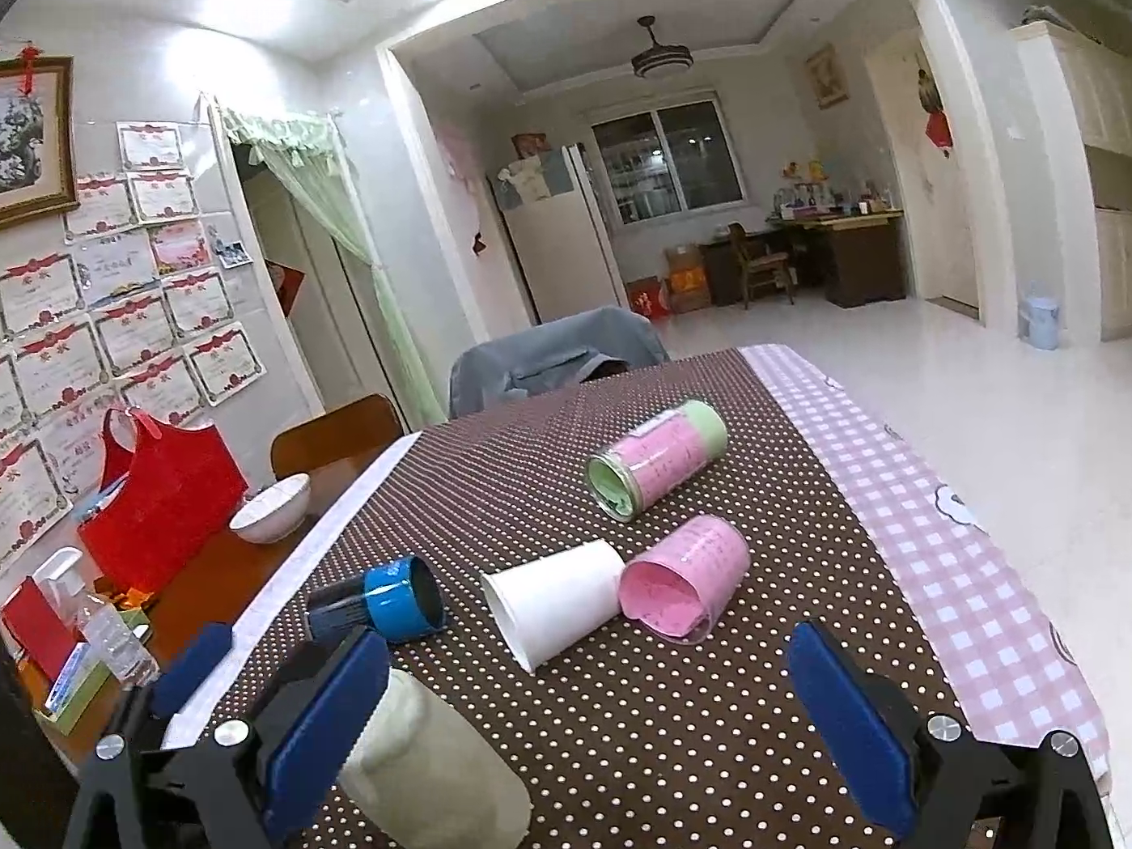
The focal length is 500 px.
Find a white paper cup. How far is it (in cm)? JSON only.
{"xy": [551, 601], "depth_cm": 30.8}
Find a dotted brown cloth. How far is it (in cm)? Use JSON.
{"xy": [699, 838], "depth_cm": 18.9}
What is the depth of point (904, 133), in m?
2.48
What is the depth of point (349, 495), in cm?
75.2
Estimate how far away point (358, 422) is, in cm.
112.5
